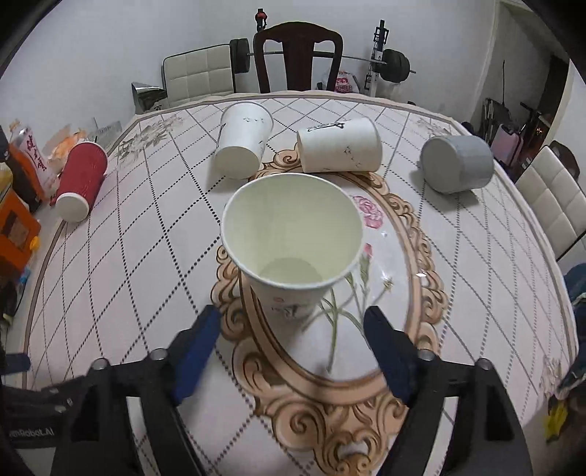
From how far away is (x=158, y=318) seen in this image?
0.561 feet

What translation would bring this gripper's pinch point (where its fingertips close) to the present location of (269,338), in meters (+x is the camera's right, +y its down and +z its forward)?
(-0.018, 0.035, 0.038)

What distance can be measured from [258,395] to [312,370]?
46 millimetres

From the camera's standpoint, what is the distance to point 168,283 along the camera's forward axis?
19.1 cm

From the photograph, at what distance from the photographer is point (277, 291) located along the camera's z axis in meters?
0.10

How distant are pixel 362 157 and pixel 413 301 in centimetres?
16.6

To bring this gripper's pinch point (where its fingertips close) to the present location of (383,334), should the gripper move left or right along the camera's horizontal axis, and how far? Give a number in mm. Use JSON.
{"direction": "right", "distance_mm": 39}

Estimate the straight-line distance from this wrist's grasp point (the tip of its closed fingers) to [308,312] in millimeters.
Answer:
49

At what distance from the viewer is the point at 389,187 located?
0.27m

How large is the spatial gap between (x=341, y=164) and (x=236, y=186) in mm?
128

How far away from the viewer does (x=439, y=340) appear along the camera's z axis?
0.16 meters

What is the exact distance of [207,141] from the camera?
0.33 m

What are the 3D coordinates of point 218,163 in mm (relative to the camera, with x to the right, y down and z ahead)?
(-87, -101, 244)

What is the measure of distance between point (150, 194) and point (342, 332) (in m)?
0.29

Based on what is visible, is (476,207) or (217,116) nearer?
(476,207)

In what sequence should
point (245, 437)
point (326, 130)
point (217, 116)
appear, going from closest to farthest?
point (245, 437), point (326, 130), point (217, 116)

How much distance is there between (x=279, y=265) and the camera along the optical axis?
0.665 ft

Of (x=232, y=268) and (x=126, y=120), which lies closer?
(x=232, y=268)

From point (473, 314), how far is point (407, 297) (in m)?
0.09

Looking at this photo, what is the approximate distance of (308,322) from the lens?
17.4cm

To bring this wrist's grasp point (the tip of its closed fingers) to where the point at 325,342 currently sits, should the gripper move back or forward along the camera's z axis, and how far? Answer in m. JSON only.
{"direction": "forward", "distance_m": 0.036}

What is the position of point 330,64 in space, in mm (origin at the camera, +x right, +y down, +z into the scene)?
(355, -1689, 1535)

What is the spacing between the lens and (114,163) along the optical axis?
0.32m

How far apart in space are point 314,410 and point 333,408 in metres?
0.01

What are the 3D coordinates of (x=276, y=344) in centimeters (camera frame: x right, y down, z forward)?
(-1.2, 7.5, 16.6)

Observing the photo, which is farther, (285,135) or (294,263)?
(285,135)

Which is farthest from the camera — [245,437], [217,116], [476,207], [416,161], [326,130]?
[217,116]
